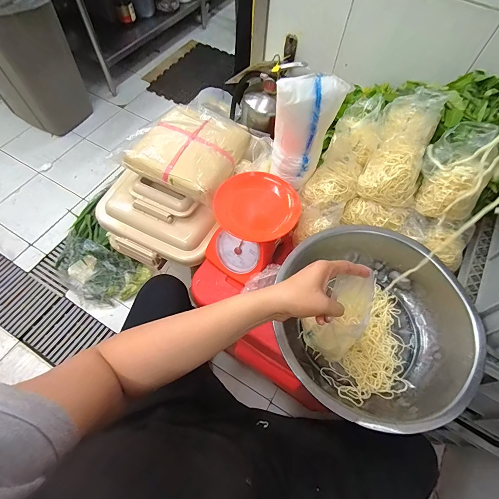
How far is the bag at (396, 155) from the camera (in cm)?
62.1
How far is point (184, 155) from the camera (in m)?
0.694
